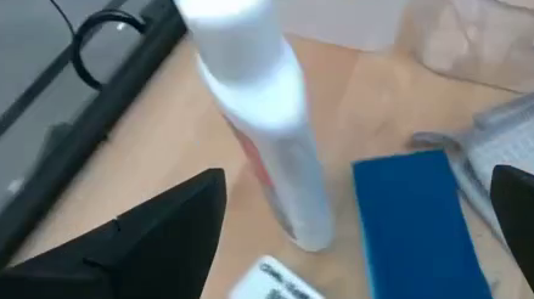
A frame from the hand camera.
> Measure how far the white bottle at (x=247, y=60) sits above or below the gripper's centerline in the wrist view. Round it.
3 cm up
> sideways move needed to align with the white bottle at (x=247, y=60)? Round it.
3 cm left
